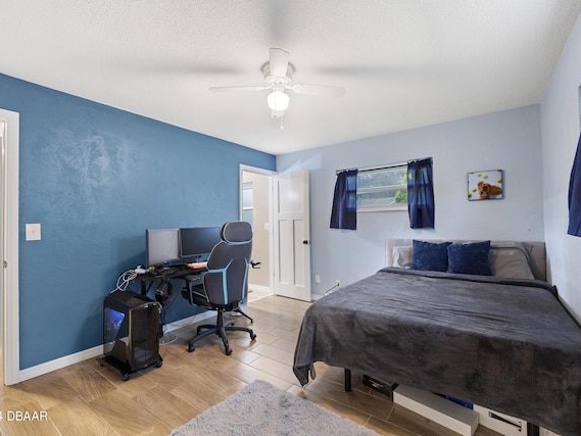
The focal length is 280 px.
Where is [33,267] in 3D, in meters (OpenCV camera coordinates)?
(-2.08, 0.39, 2.28)

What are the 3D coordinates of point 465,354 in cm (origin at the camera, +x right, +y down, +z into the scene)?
(92, 72, 146)

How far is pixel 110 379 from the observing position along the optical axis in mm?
2239

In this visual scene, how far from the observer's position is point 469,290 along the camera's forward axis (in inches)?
90.8

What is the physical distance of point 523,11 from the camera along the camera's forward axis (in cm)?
156

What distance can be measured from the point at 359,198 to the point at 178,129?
8.37 feet

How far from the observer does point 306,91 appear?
2.03m

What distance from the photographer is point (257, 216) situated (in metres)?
5.13

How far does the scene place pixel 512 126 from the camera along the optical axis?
297 centimetres

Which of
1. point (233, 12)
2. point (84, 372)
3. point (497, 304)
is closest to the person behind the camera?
point (233, 12)

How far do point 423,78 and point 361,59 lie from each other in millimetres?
632

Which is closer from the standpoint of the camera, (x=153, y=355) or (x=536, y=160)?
(x=153, y=355)

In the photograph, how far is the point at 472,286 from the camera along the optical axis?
7.97 ft

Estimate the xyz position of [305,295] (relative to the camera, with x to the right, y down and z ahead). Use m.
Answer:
(0.24, 1.19, 4.32)

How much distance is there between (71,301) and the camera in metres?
2.49

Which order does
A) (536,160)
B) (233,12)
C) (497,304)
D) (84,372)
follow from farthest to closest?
(536,160) > (84,372) > (497,304) > (233,12)

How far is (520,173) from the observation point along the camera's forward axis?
294cm

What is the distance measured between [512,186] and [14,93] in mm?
4635

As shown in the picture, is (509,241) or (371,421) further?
(509,241)

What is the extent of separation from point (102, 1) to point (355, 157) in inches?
126

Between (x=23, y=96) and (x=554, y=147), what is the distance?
4.33 metres

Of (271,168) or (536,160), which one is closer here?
(536,160)

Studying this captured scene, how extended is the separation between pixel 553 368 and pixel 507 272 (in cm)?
173
